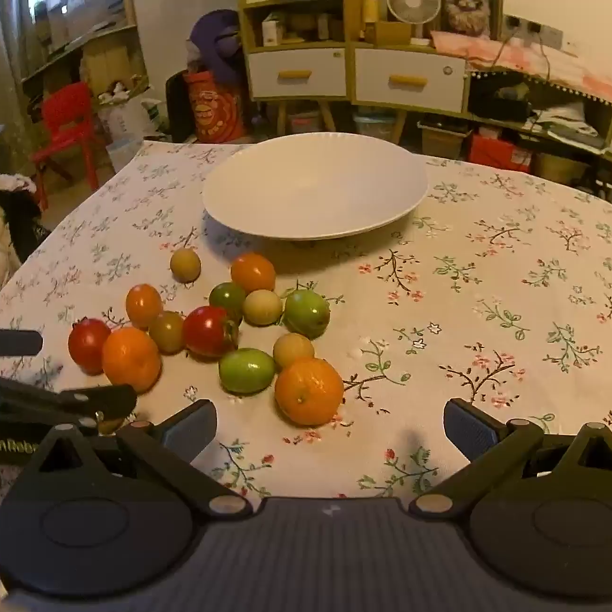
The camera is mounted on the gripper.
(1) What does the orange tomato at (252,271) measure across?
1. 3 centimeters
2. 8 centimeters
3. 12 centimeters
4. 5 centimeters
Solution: 1
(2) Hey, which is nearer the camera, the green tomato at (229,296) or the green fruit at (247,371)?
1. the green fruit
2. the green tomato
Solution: 1
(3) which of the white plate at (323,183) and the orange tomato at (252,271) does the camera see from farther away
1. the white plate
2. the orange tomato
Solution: 1
